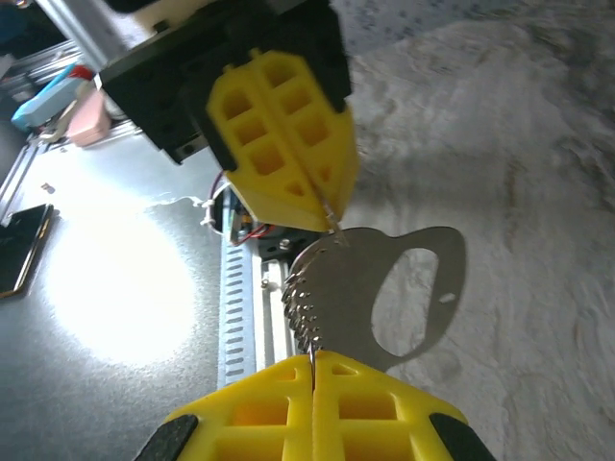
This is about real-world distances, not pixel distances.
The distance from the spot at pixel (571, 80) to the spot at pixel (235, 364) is 50 cm.
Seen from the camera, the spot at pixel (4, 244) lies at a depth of 57 cm.
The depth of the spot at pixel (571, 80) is 45 cm.
